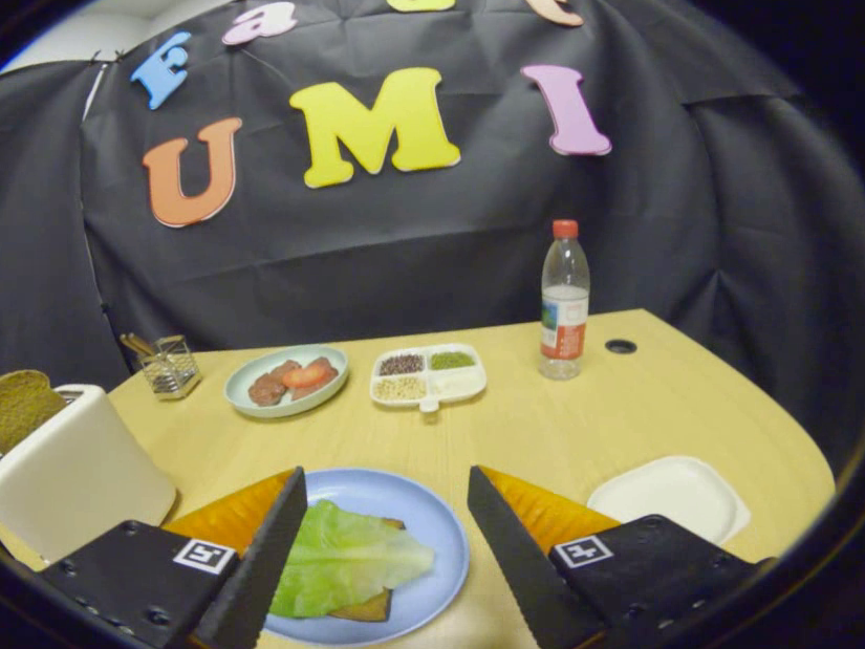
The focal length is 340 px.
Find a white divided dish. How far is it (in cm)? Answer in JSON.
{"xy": [453, 384], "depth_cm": 44.0}
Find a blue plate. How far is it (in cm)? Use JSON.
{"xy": [369, 492], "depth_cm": 25.7}
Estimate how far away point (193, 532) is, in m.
0.072
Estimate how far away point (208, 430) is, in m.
0.407
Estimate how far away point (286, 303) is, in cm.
77.7
